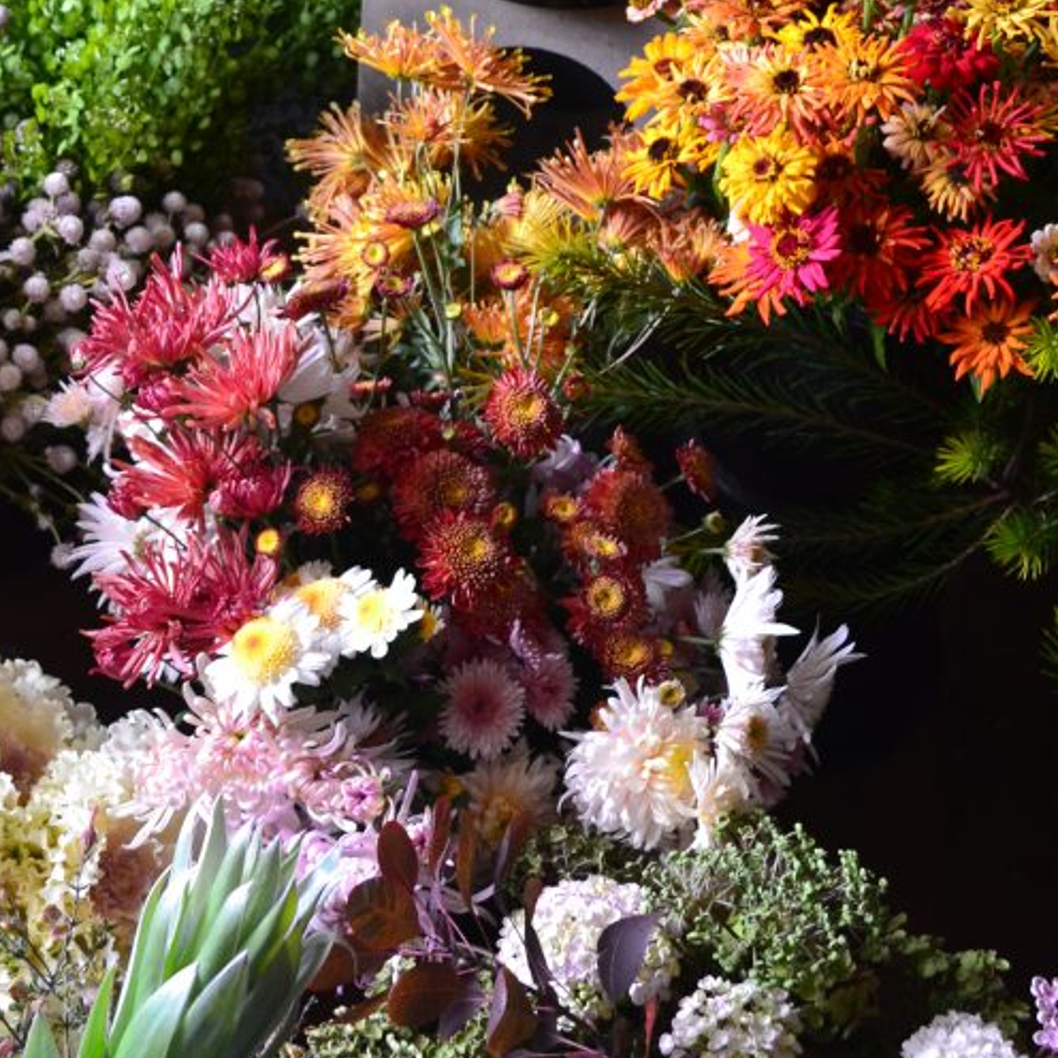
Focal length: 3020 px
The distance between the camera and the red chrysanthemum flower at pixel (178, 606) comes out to 143 cm.
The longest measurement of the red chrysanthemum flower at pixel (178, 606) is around 9 cm.
